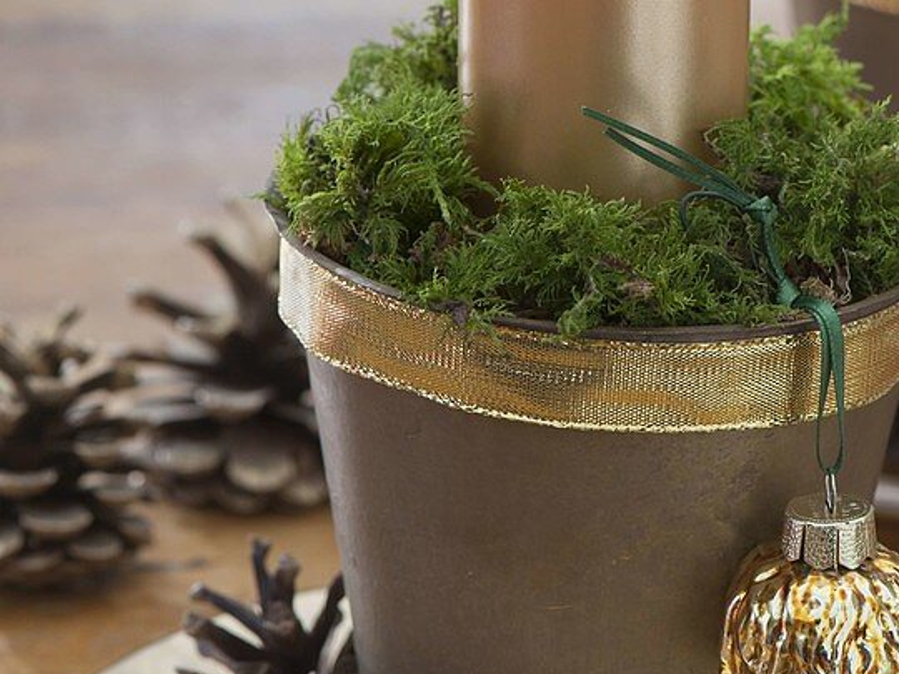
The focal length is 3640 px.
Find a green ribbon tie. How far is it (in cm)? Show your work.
Pixel: (771, 263)
Edges: (588, 105), (844, 453)
Apparent span = sqrt((844 - 588)^2 + (453 - 105)^2) = 432 px
Real span ≈ 8.6 cm
Depth = focal length * real span / apparent span = 3640 * 8.6 / 432 = 72.5 cm
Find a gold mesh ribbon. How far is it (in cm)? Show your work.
Pixel: (593, 360)
Edges: (290, 327), (894, 381)
Apparent span = sqrt((894 - 290)^2 + (381 - 327)^2) = 606 px
Real span ≈ 11.8 cm
Depth = focal length * real span / apparent span = 3640 * 11.8 / 606 = 70.9 cm
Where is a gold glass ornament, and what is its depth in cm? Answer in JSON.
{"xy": [826, 648], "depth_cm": 71.5}
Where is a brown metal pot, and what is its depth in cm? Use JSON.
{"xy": [571, 541], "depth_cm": 72.0}
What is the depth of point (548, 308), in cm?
71.2
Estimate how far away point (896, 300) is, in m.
0.723
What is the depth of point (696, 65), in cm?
73.1
